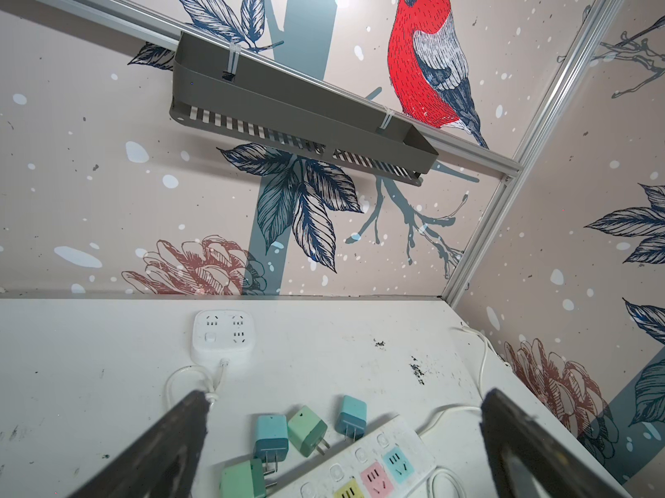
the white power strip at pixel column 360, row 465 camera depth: 366 mm
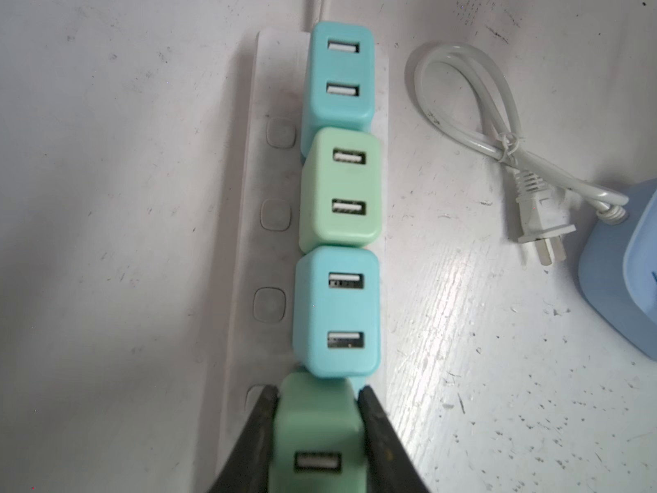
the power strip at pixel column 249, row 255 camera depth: 134 mm
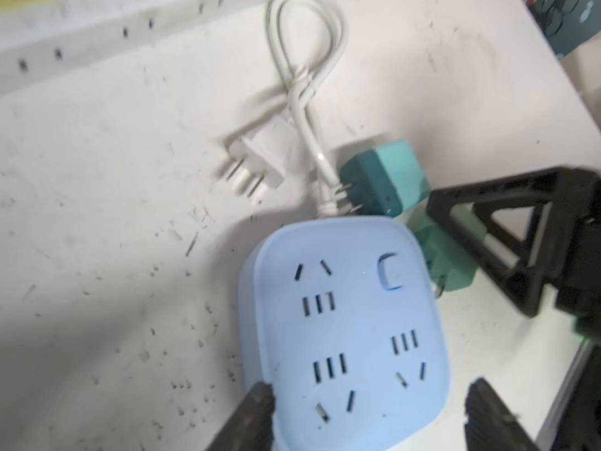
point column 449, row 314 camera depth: 238 mm
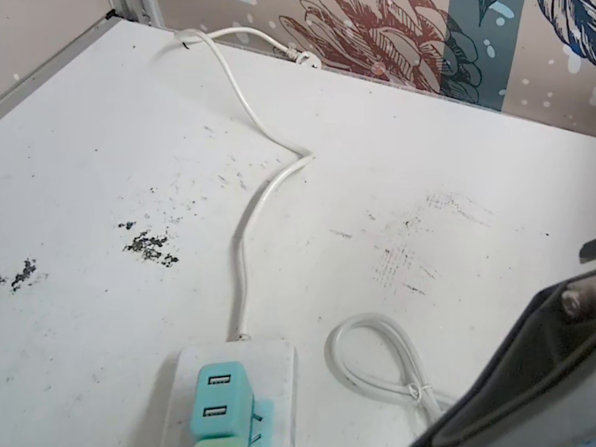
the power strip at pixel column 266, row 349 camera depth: 390 mm
